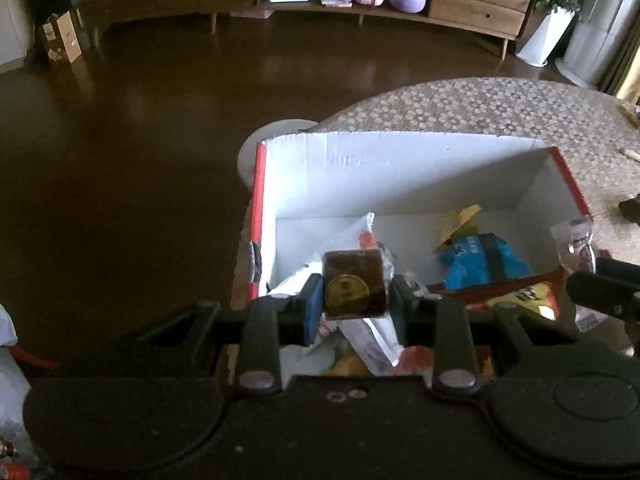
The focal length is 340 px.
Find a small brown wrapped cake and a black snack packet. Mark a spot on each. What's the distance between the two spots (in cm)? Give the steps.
Small brown wrapped cake: at (353, 284), depth ~ 12.9 cm
Black snack packet: at (638, 208), depth ~ 38.1 cm
Difference across the image ~ 41.9 cm
Depth difference = 38.1 - 12.9 = 25.2 cm
Total distance = sqrt(difference across the image**2 + depth difference**2) = sqrt(41.9**2 + 25.2**2) = 48.9 cm
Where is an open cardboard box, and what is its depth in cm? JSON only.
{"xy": [403, 160], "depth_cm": 30.2}
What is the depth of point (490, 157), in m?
0.310
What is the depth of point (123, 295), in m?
0.778
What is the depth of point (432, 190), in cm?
33.7
